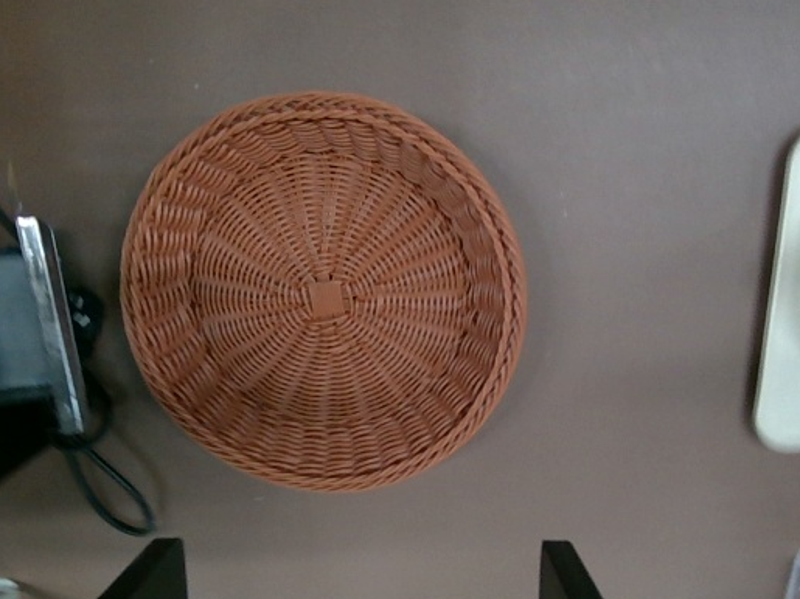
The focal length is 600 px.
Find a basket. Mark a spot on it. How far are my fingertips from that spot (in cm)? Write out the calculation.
Where the fingertips would meet: at (368, 548), depth ≈ 16.3 cm
Basket: at (323, 276), depth ≈ 46.9 cm
Forward = object depth − fingertip depth = 46.9 − 16.3 = 30.6 cm
Right of the fingertips ≈ -5.7 cm
Down from the fingertips ≈ -11.4 cm
Total distance = √(forward² + right² + down²) = √(30.6² + (-5.7)² + (-11.4)²) = 33.1 cm
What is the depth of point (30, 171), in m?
0.461
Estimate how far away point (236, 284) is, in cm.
47.2
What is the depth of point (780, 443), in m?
0.518
